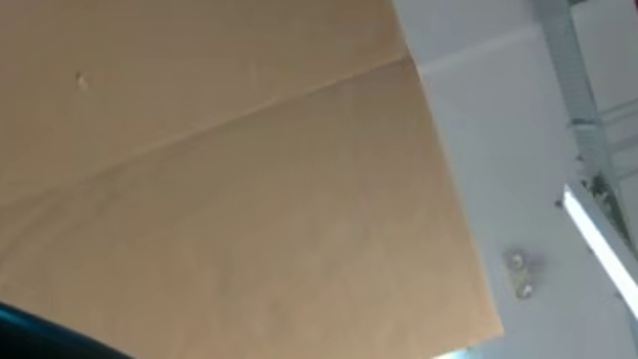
Which is the far one, the point at (598, 66) or the point at (359, 337)? Tell me briefly.
The point at (598, 66), by depth.
Depth estimate for the point at (111, 166), please. Tell me briefly.
87.5 cm or so.
Depth to the point at (90, 217), please. Tell me briefly.
88.2 cm or so.
Q: distance between the point at (208, 343) and the point at (90, 217)? Tell me briefly.
About 23.2 cm apart.
Tell me how much more distant the point at (577, 341) is than the point at (422, 280). Tell me briefly.
276.6 cm behind.
Check: the point at (208, 343) nearer than 66 cm to camera? (Y/N)
N
